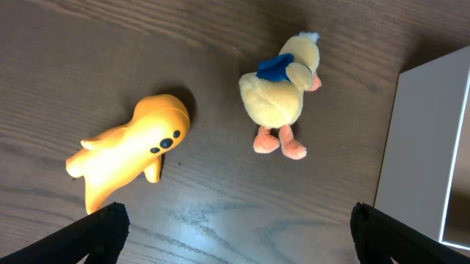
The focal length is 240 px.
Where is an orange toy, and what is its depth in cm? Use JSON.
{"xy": [121, 153], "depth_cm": 24.4}
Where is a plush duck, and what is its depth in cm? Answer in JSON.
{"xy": [273, 87], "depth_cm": 25.2}
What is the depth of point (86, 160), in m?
0.244
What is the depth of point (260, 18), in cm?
31.5
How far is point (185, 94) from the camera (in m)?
0.310
